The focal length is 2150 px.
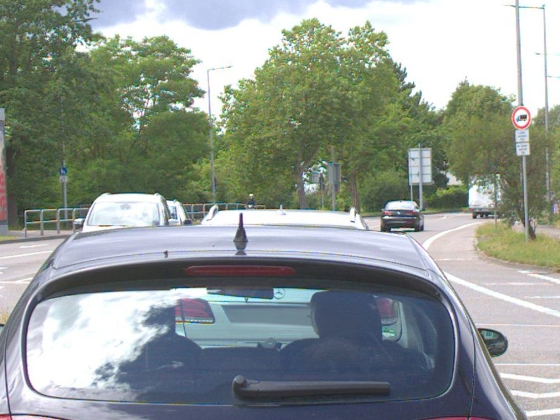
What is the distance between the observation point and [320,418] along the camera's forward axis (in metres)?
5.30

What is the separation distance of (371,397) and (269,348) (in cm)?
50

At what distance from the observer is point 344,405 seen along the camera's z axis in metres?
5.85

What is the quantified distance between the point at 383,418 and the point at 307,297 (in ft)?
1.16

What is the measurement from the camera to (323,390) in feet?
19.9

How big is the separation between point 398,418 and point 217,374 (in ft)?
2.42

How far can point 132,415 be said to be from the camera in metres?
5.46

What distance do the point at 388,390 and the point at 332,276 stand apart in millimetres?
513

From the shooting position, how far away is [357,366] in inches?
236

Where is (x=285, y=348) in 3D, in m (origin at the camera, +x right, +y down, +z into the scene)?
(0.01, 0.35, 5.56)

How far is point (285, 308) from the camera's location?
5.51 meters

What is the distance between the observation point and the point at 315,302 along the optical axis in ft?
18.4

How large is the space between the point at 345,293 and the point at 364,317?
0.08 meters

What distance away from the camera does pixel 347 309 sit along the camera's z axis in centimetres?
563

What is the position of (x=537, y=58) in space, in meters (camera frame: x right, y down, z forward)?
(7.67, -4.50, 64.44)

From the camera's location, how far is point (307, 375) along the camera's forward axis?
6641mm

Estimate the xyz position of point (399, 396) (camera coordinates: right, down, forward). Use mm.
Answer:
(316, 490, 5700)
